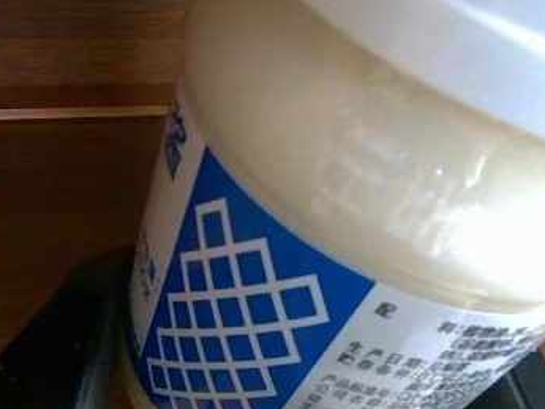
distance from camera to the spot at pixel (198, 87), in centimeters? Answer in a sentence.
In this image, the depth of the spot at pixel (198, 87) is roughly 6.5 centimeters.
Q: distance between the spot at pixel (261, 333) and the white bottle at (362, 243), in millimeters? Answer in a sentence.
Measured point to point, the spot at pixel (261, 333) and the white bottle at (362, 243) are 18 millimeters apart.
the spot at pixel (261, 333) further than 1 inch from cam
Yes
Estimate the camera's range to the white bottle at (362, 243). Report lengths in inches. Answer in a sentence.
From the lens, the white bottle at (362, 243) is about 2.3 inches away.
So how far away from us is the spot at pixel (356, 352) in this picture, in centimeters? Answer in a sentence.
From where the picture was taken, the spot at pixel (356, 352) is about 6.7 centimeters away.
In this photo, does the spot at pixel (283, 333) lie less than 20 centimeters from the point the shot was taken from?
Yes
